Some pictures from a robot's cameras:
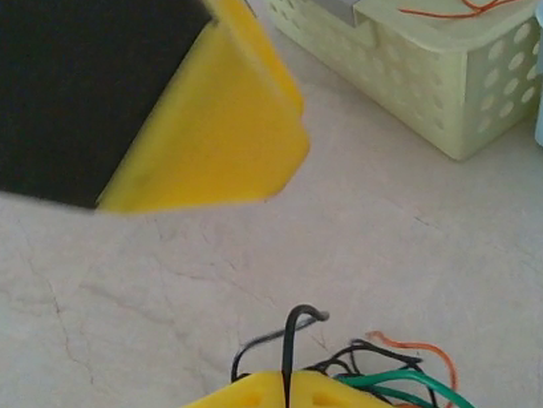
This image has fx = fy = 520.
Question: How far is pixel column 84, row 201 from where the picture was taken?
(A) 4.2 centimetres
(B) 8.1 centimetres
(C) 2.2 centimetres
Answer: (B) 8.1 centimetres

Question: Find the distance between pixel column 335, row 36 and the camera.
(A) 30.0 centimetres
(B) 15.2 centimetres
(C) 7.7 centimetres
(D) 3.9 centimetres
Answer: (A) 30.0 centimetres

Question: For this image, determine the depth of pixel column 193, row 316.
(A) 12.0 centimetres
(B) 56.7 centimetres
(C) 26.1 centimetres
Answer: (C) 26.1 centimetres

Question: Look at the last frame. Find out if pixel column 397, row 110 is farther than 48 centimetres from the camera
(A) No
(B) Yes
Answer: (A) No

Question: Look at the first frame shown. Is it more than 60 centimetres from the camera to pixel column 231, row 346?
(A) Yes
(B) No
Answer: (B) No

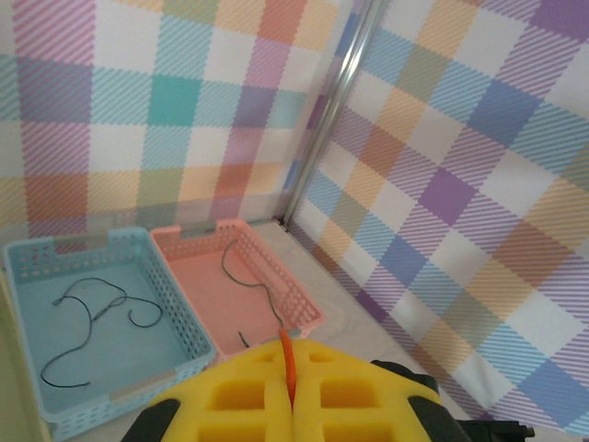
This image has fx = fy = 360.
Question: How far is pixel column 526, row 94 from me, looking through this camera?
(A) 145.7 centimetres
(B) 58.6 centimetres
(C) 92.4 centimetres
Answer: (B) 58.6 centimetres

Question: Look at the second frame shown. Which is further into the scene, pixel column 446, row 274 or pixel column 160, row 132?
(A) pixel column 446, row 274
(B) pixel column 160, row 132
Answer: (A) pixel column 446, row 274

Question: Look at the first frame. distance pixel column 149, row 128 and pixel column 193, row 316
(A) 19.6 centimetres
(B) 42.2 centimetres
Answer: (A) 19.6 centimetres

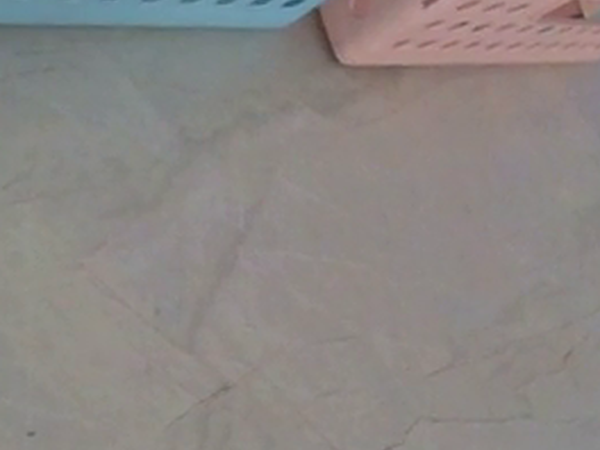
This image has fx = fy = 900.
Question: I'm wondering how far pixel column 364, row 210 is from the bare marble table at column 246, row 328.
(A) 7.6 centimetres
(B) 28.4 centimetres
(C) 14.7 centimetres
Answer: (A) 7.6 centimetres

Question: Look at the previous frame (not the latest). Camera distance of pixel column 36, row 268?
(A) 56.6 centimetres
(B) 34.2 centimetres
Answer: (A) 56.6 centimetres

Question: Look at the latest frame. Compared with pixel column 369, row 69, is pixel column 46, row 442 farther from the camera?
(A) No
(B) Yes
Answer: (A) No

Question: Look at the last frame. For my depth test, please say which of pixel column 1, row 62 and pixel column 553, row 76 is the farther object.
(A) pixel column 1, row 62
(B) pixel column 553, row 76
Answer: (B) pixel column 553, row 76

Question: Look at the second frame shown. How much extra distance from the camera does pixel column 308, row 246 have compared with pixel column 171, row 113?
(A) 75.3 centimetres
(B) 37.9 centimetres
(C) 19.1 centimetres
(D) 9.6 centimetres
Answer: (B) 37.9 centimetres

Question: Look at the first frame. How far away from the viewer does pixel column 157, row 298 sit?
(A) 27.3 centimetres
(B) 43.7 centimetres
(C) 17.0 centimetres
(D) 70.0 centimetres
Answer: (A) 27.3 centimetres

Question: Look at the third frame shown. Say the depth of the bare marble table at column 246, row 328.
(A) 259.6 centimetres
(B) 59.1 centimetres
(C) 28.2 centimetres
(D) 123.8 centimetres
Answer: (C) 28.2 centimetres

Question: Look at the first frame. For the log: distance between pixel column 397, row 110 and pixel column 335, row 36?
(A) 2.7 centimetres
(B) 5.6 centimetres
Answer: (B) 5.6 centimetres

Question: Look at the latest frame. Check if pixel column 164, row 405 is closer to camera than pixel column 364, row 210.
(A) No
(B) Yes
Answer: (B) Yes

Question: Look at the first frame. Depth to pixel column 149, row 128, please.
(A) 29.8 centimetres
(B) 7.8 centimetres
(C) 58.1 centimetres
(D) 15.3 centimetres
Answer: (B) 7.8 centimetres

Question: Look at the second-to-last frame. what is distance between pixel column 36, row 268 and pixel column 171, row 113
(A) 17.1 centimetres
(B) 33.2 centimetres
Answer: (B) 33.2 centimetres

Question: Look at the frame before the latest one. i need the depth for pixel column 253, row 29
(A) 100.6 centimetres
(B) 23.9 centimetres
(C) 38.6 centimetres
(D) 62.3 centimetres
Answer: (D) 62.3 centimetres

